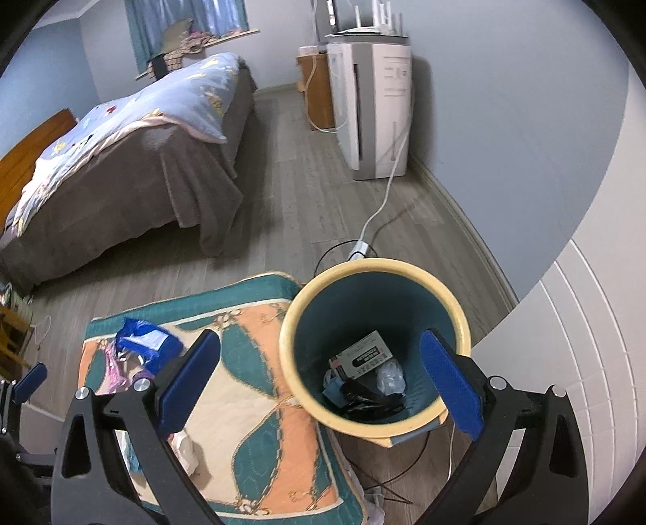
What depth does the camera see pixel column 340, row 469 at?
Somewhere near 265 mm.
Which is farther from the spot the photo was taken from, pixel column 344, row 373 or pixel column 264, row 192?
Looks like pixel column 264, row 192.
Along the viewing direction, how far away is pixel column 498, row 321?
It's 539 mm away.
